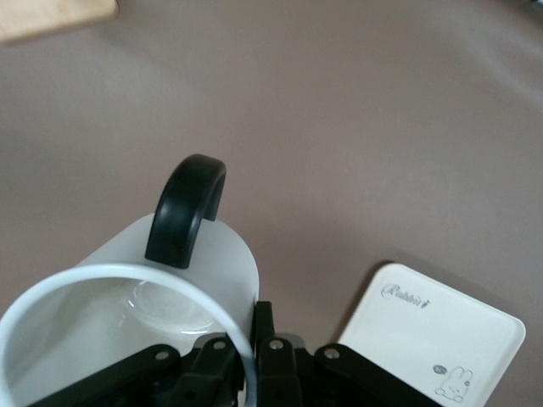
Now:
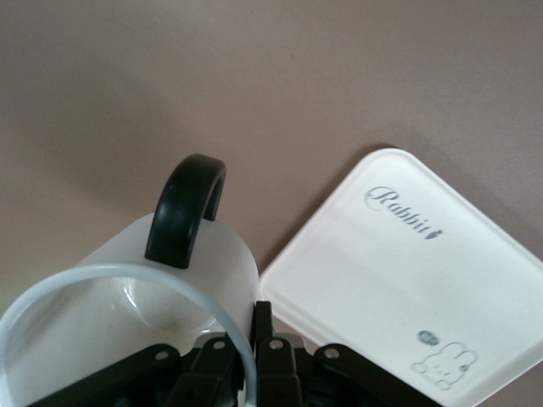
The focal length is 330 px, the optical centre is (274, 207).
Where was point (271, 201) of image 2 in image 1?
[325, 309]
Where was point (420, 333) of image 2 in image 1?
[434, 368]
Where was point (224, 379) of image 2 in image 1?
on the gripper
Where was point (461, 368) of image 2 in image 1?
[465, 384]
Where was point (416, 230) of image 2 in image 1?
[414, 304]
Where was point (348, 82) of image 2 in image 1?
[357, 232]
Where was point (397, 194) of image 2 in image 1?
[399, 286]
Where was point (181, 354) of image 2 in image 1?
moved
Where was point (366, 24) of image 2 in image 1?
[360, 201]
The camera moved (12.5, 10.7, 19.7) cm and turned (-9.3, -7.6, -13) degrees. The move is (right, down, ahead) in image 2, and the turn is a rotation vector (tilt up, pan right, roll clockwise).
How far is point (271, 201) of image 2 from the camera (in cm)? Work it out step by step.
Match in image 1: (325, 309)
Lens distortion: small
With the camera's turn undone = (325, 309) rotated by (9.3, 7.6, 13) degrees = (350, 268)
Parallax in x = 350 − 271 = 79 px
Pixels from centre = 350 − 274 = 76 px
Depth = (focal length × move right − pixels from centre × move ahead) ÷ parallax = (330 × 12.5 − 76 × 19.7) ÷ 79 = (4125 − 1497.2) ÷ 79 = 2627.8 ÷ 79 = 33.3 cm
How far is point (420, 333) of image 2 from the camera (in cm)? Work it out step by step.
Match in image 1: (434, 368)
Lens distortion: small
With the camera's turn undone = (434, 368) rotated by (9.3, 7.6, 13) degrees = (442, 350)
Parallax in x = 442 − 420 = 22 px
Pixels from centre = 442 − 274 = 168 px
Depth = (focal length × move right − pixels from centre × move ahead) ÷ parallax = (330 × 12.5 − 168 × 19.7) ÷ 22 = (4125 − 3309.6) ÷ 22 = 815.4 ÷ 22 = 37.1 cm
